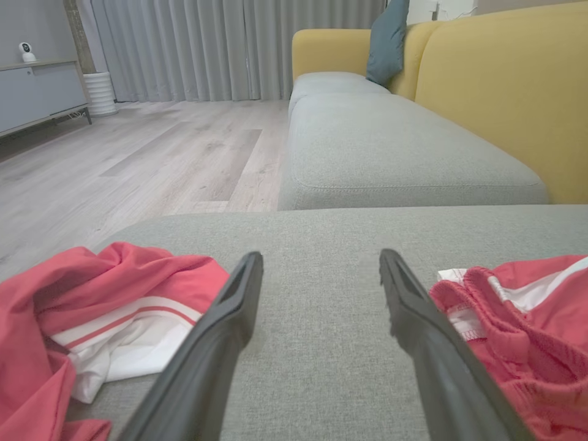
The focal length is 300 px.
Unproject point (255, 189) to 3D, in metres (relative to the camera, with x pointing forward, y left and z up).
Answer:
(1.391, 0.171, 0.139)

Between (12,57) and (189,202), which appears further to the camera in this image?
(12,57)

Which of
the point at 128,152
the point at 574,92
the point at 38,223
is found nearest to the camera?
the point at 574,92

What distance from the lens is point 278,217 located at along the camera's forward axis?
416 mm

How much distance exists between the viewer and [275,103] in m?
3.332

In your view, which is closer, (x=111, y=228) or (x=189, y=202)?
(x=111, y=228)

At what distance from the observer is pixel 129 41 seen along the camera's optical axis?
3.327 meters

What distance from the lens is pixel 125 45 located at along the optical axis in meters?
3.345

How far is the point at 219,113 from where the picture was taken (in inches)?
115.33

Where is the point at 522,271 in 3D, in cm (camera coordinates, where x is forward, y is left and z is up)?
(21.8, -18.1, -4.0)

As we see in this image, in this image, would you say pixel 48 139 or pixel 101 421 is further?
pixel 48 139

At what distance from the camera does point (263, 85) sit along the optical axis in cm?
351.9

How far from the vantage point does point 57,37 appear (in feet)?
8.834

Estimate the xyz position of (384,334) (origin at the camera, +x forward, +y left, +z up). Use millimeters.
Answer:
(218, -68, -87)

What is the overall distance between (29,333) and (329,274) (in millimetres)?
217

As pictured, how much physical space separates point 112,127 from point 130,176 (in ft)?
4.161

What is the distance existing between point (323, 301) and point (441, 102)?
1.199 meters

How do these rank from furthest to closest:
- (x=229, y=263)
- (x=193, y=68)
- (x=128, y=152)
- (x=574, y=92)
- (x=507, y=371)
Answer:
(x=193, y=68) → (x=128, y=152) → (x=574, y=92) → (x=229, y=263) → (x=507, y=371)

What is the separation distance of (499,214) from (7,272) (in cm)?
128.4

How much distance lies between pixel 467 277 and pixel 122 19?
13.601ft

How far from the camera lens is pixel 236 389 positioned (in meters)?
0.193

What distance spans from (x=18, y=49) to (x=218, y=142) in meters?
1.752

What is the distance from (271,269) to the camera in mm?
299
